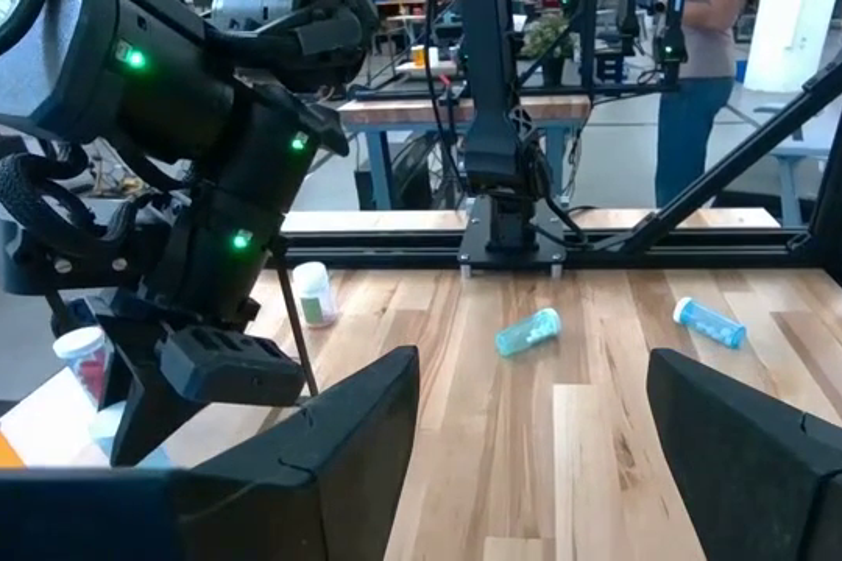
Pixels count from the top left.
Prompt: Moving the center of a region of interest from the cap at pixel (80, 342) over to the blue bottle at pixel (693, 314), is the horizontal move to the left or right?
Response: Right.

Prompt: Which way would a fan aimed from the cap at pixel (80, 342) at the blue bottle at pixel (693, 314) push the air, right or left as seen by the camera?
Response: Right.

